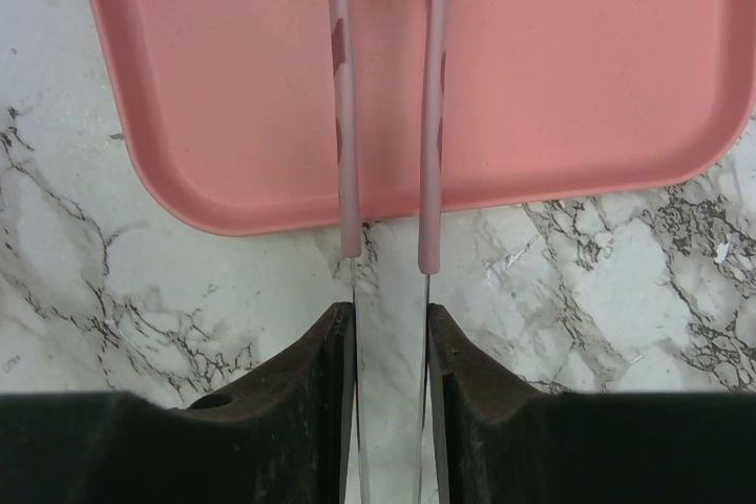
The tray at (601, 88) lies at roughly 168 millimeters from the camera.
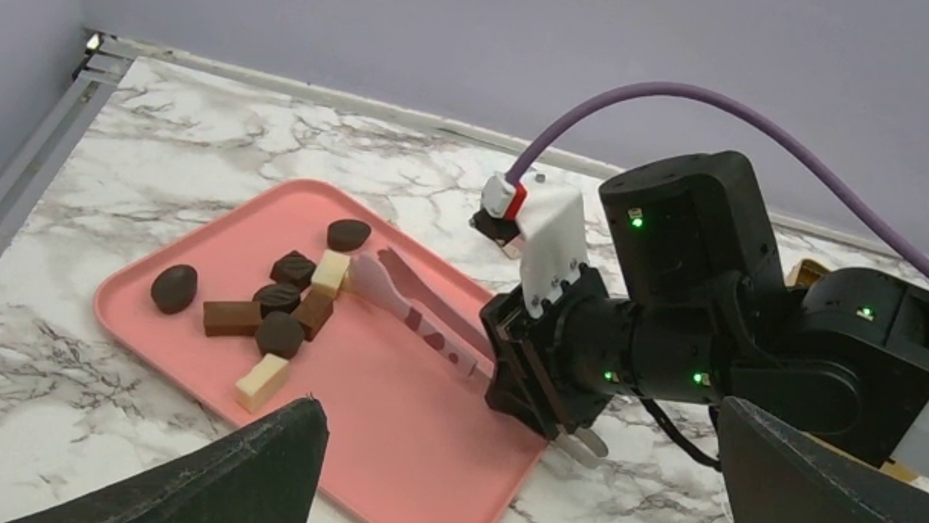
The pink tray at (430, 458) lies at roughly 454 millimeters from the camera.
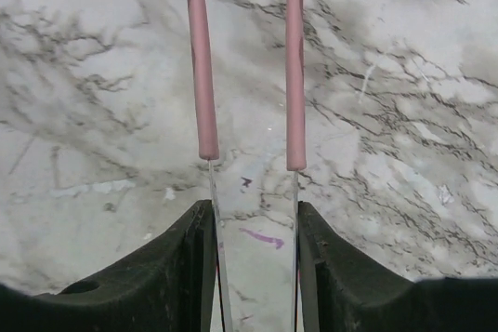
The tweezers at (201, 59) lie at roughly 138 millimeters from the camera.
